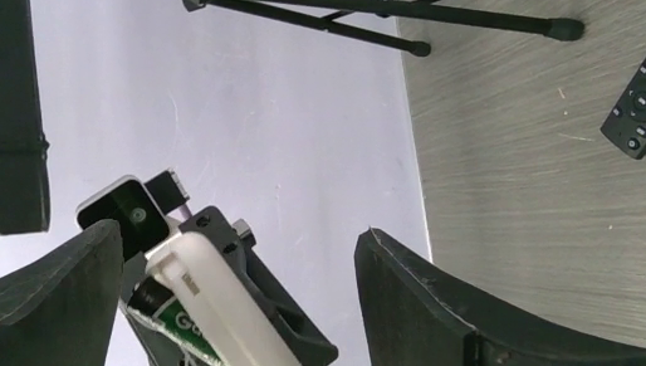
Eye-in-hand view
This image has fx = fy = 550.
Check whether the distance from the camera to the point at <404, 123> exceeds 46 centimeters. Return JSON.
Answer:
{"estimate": true}
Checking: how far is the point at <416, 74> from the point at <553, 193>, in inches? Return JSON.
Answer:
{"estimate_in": 10.0}
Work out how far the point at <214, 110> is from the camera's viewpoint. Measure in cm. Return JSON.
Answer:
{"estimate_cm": 71.5}
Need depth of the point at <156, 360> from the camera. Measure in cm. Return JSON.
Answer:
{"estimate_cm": 24.1}
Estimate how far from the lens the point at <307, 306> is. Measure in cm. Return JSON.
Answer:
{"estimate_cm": 73.8}
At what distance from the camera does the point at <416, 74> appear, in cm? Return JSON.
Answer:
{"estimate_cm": 70.8}
